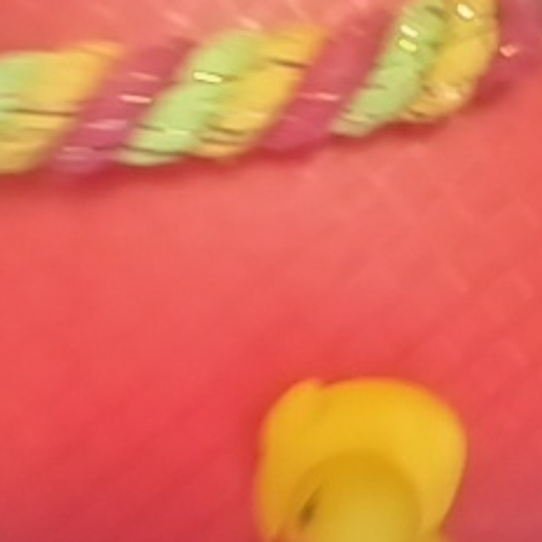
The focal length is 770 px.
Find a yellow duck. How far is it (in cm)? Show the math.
Position in the image: (365, 454)
Endpoints: (257, 473), (454, 497)
Size in the image = sqrt((454 - 257)**2 + (497 - 473)**2) = 198 px
Actual size ~ 3.1 cm
Distance = focal length * actual size / size in the image = 770 * 3.1 / 198 = 12.1 cm
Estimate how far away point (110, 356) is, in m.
0.125
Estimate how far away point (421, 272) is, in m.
0.129
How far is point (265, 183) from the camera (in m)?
0.125
